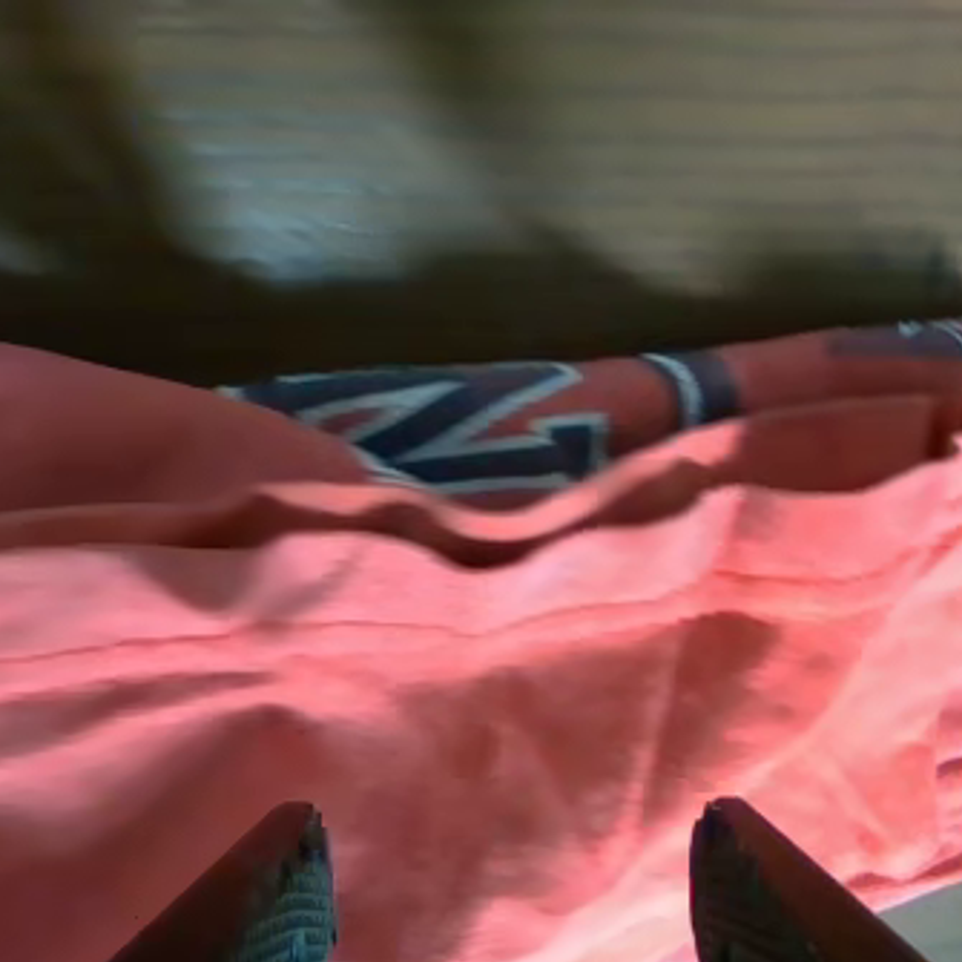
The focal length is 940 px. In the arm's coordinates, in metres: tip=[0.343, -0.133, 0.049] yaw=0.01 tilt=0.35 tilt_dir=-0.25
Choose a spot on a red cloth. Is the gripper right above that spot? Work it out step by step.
Red cloth: pixel (452, 661)
Going straight down, the gripper lands at: (416, 632)
Error right in the picture ≈ 0.005 m
Error up in the picture ≈ -0.007 m
Picture right, in the arm's axes = (cos(yaw), sin(yaw)) = (cos(0.01), sin(0.01)) = (1.000, 0.010)
Picture up, in the arm's axes = (-sin(yaw), cos(yaw)) = (-0.010, 1.000)
Move = error right × picture right + error up × picture up = 0.005 × (1.000, 0.010) + (-0.007) × (-0.010, 1.000) = (0.005, -0.007) m
Goal = tip + move = (0.343, -0.133) + (0.005, -0.007) = (0.348, -0.140) m
Distance to move = √(0.005² + (-0.007)²) = 0.009 m
Lined up (within 0.02 m)? 0.009 < 0.02, so yes
